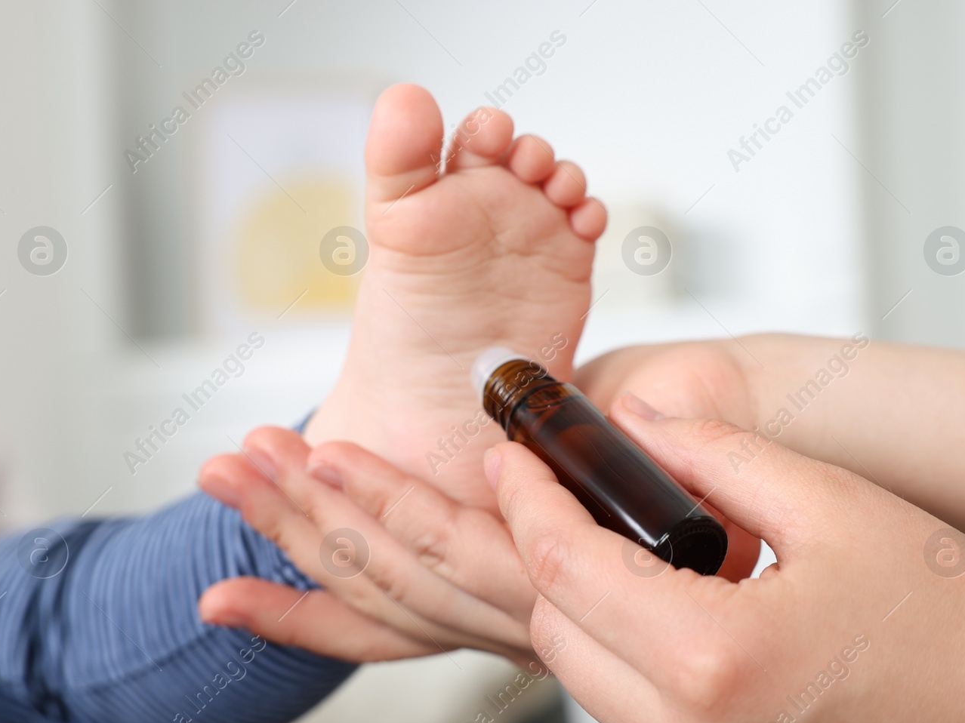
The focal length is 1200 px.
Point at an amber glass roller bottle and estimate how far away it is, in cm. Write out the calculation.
Location: (599, 463)
Edges: (478, 358), (717, 567)
Apparent span = sqrt((717 - 478)^2 + (567 - 358)^2) = 317 px
Real span ≈ 7.0 cm
Depth = focal length * real span / apparent span = 1200 * 7.0 / 317 = 26.5 cm
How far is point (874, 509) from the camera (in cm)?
25.1
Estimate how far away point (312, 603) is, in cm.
34.7
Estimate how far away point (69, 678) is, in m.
0.38
